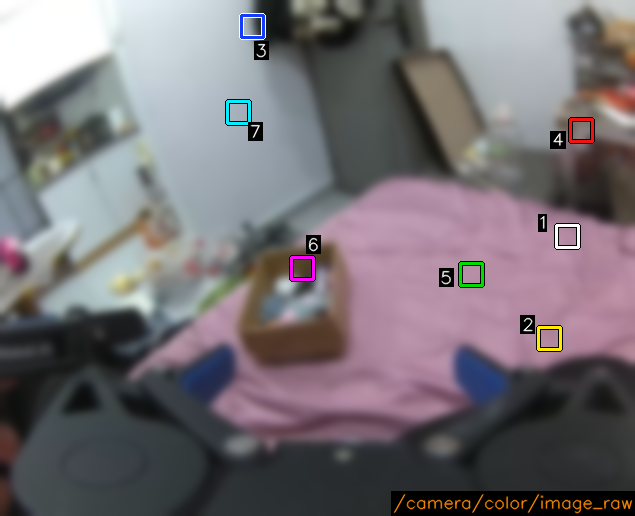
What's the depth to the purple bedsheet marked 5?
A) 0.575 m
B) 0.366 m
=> A)
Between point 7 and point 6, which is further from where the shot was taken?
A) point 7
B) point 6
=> A)
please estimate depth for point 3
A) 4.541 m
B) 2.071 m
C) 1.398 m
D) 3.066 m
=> C)
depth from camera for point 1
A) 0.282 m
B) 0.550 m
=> B)
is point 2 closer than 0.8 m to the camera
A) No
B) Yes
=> B)
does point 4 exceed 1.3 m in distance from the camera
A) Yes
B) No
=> B)
